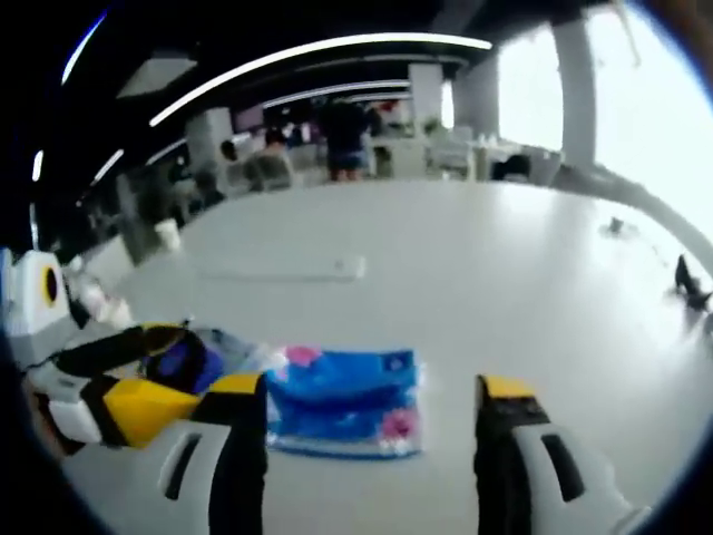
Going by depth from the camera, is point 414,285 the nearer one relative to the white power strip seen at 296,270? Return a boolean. true
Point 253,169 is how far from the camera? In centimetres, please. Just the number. 223.3
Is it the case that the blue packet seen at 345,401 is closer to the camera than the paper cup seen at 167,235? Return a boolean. true
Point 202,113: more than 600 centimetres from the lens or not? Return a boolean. false
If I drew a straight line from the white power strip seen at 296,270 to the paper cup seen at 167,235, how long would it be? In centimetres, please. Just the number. 51.1
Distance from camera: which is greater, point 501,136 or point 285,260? point 501,136
